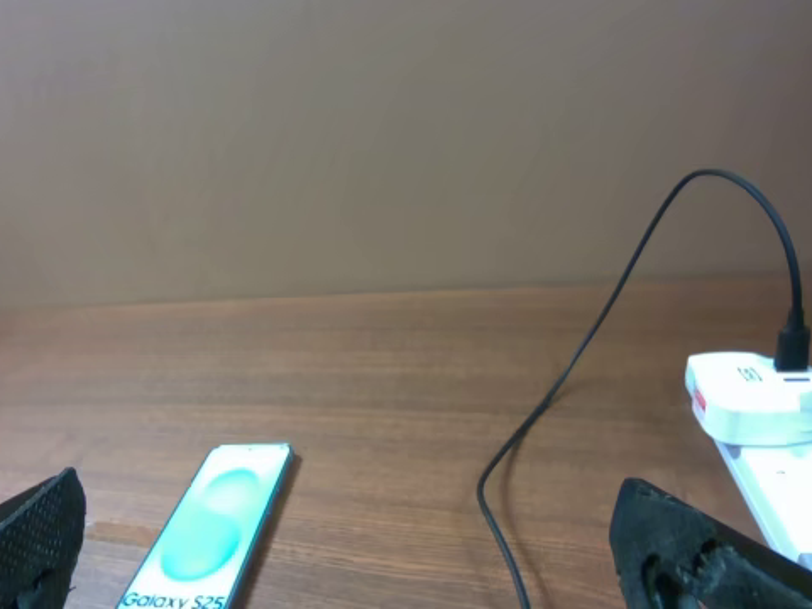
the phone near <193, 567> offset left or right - Left by 3.6 inches.
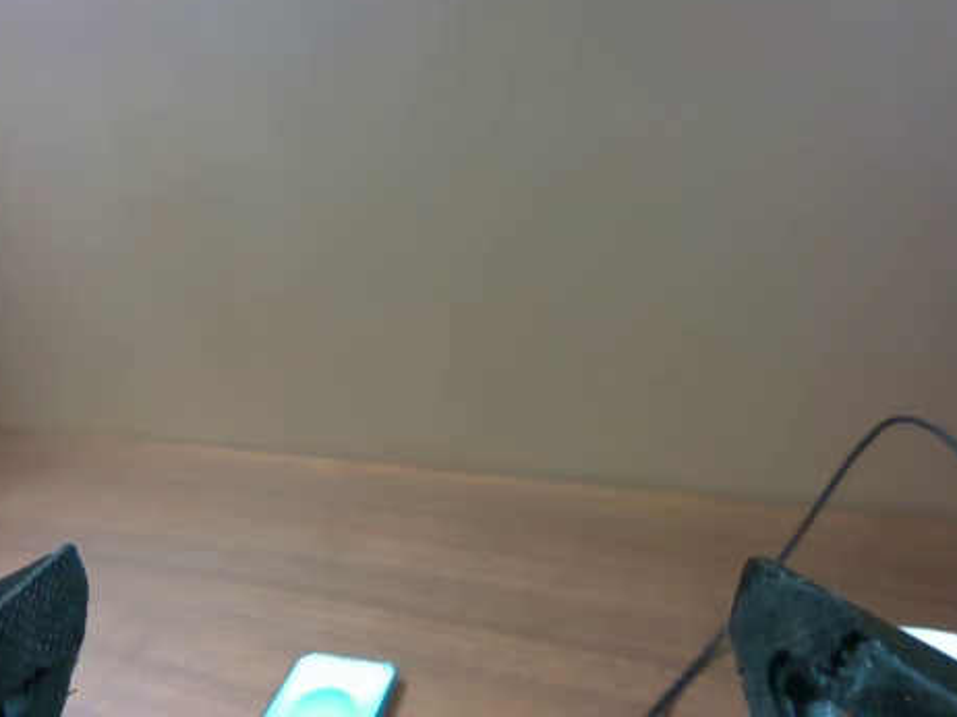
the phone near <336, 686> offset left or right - Left by 1.8 inches.
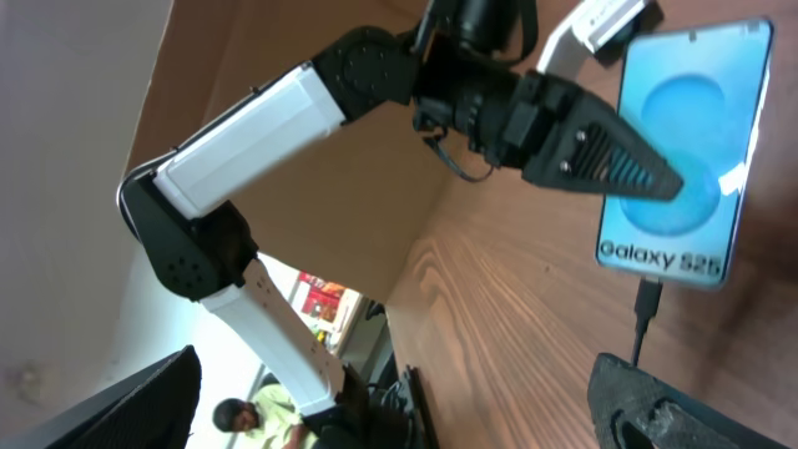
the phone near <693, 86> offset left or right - Right by 6.6 inches.
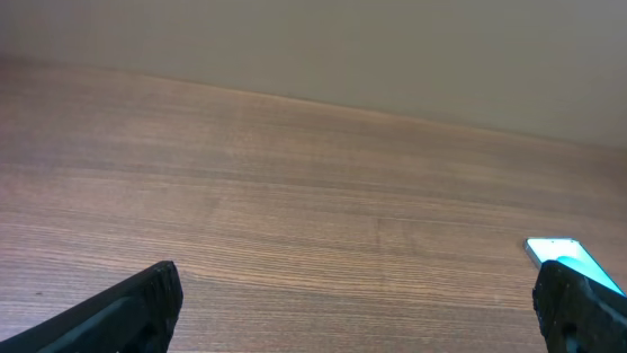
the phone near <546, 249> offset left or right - Right by 7.8 inches.
